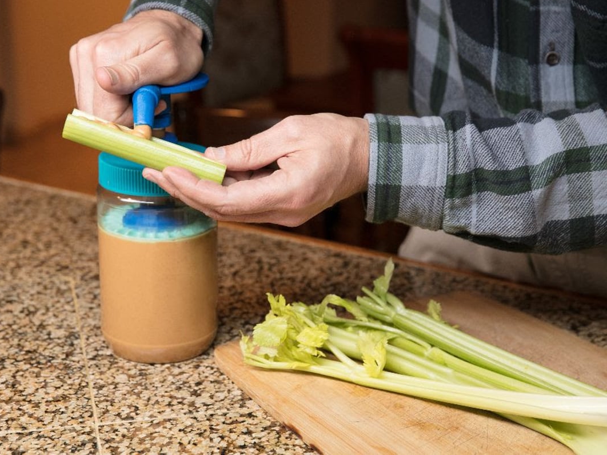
1. how wide would u say the plastic jar at 153,268 is
Give it in millimeters.
96 millimeters
2. open gripper how much for the shirt cuff at 407,170? Give it in millimeters.
62 millimeters
3. How long is the teal lid at 130,175 at its longest point? Give it in millimeters.
87 millimeters
4. How long is the plastic jar at 153,268 physically? Give it in millimeters.
169 millimeters
5. What size is the light green celery at 138,146 along its longest edge? Give it in millimeters.
128 millimeters
6. Estimate the distance between the camera and the plastic jar at 153,268. Give it in millimeters.
985 millimeters
